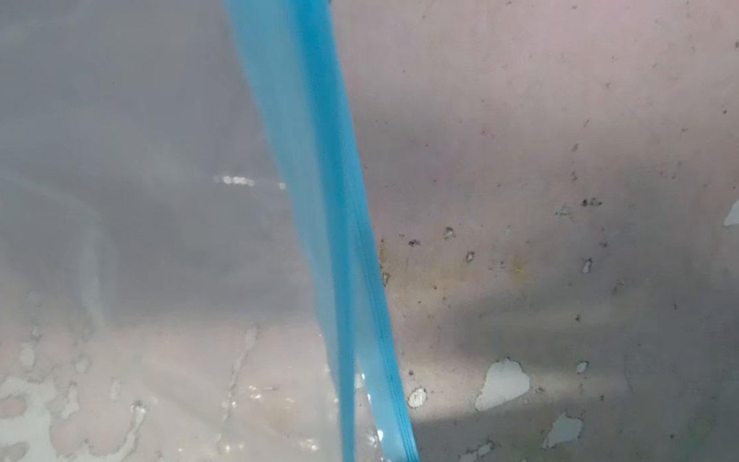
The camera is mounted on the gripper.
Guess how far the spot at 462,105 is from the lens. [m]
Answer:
0.136 m
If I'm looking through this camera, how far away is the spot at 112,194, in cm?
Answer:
11.5 cm
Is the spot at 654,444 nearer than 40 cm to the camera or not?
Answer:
yes
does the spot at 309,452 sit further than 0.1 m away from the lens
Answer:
yes
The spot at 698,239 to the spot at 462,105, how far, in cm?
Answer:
10.1 cm
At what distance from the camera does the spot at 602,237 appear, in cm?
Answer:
15.7 cm
